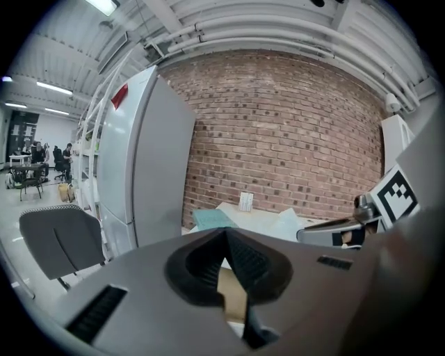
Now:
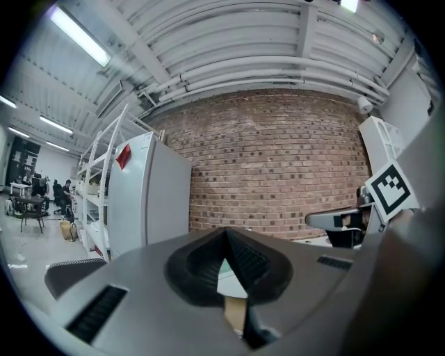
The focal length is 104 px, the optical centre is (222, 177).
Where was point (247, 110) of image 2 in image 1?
[267, 68]
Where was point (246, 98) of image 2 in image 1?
[268, 57]
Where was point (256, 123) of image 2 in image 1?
[276, 82]
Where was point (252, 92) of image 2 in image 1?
[275, 53]
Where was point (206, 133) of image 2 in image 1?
[216, 85]
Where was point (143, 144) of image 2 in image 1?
[142, 79]
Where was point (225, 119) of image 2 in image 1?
[241, 73]
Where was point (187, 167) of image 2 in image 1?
[190, 116]
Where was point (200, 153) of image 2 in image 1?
[207, 105]
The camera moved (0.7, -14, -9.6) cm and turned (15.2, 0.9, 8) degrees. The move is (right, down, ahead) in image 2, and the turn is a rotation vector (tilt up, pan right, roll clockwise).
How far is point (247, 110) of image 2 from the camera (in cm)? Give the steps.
Same point in image 1: (267, 68)
Lens distortion: too large to triangulate
Depth ~ 110.0 cm
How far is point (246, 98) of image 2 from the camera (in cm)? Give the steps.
Same point in image 1: (268, 57)
Lens distortion: too large to triangulate
Depth ~ 114.1 cm
